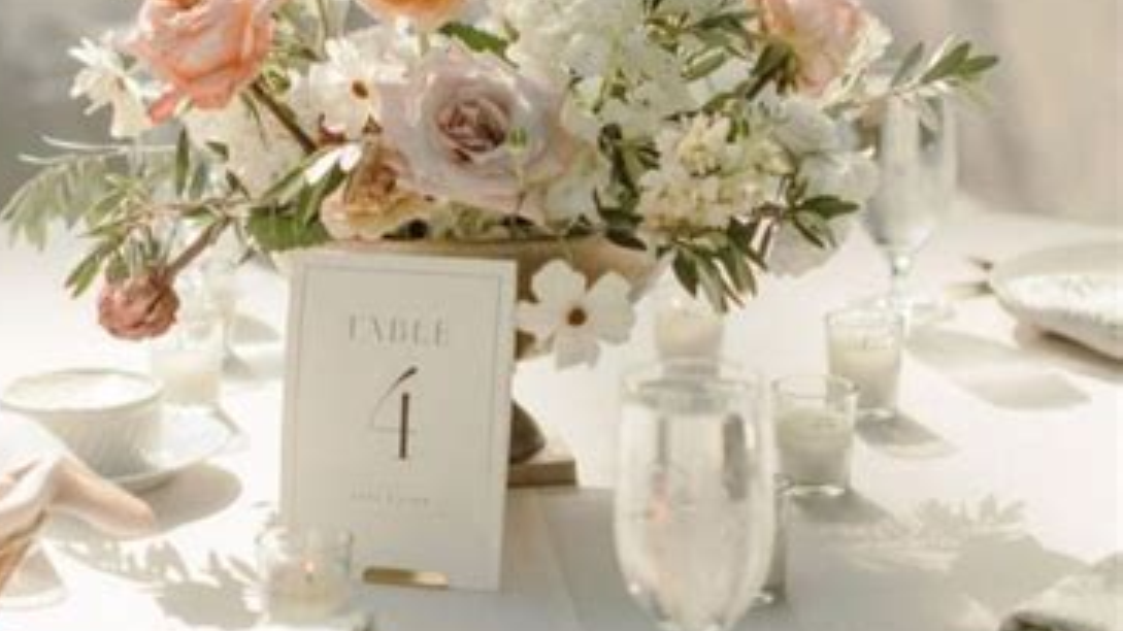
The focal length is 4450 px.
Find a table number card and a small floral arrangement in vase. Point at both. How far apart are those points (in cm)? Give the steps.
Table number card: pixel (400, 406), depth ≈ 225.1 cm
Small floral arrangement in vase: pixel (471, 91), depth ≈ 219.5 cm
Offset in the image plane ≈ 16.0 cm
Depth offset = 225.1 - 219.5 = 5.6 cm
Distance = √(offset in the image plane² + depth offset²) = √(16.0² + 5.6²) = 17.0 cm
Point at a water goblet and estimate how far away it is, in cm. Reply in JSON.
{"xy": [697, 536], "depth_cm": 193.7}
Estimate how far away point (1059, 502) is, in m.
2.355
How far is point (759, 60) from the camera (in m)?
2.264
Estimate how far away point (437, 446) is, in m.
2.249
